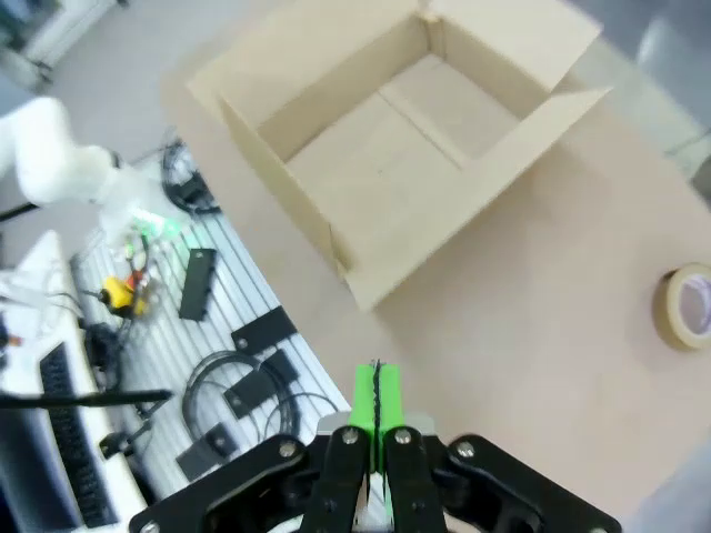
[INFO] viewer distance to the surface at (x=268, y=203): 614 millimeters
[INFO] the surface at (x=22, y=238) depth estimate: 2203 millimeters
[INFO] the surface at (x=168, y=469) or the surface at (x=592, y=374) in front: The surface at (x=592, y=374)
